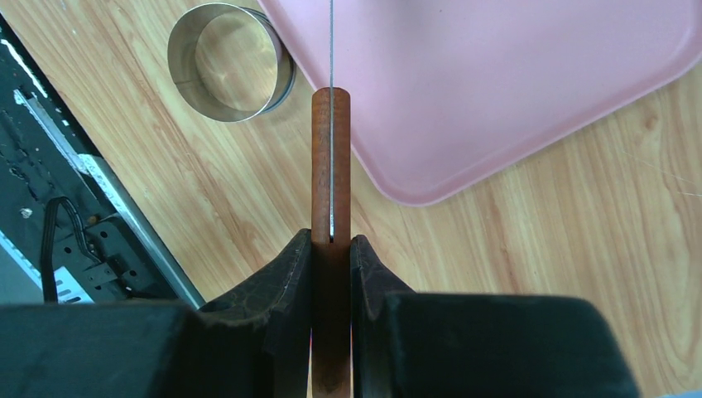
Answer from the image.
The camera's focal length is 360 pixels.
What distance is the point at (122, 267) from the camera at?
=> ~0.305 m
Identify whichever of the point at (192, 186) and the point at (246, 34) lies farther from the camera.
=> The point at (192, 186)
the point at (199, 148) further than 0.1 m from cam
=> Yep
